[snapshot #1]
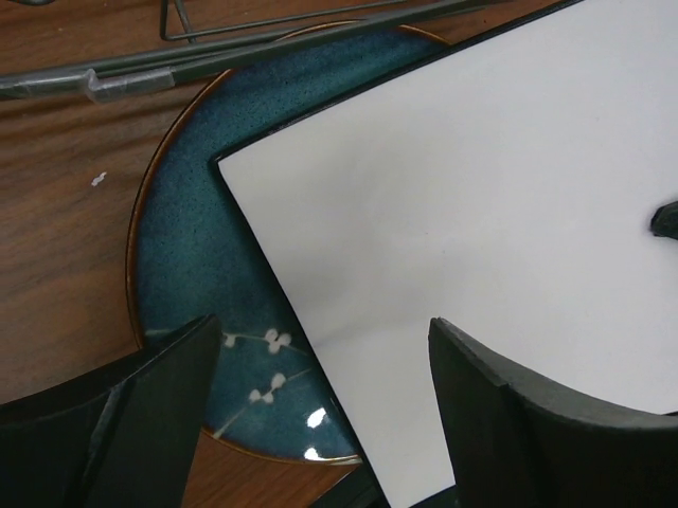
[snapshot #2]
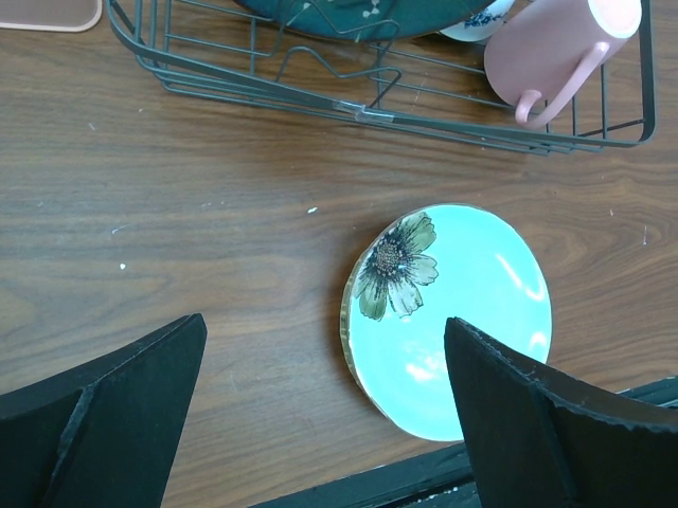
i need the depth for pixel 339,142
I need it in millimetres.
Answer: 362
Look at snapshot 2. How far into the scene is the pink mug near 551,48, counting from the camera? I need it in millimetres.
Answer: 335
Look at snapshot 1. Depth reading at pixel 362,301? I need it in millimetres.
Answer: 200
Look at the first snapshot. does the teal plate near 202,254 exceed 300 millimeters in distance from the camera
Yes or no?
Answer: no
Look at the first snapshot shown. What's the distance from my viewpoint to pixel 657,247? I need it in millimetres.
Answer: 200
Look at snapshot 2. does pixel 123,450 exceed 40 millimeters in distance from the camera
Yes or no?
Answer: yes
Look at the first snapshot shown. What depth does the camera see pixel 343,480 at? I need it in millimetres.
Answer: 271
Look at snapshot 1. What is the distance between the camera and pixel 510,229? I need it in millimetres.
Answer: 197
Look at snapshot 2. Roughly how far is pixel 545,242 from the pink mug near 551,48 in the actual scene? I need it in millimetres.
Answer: 193
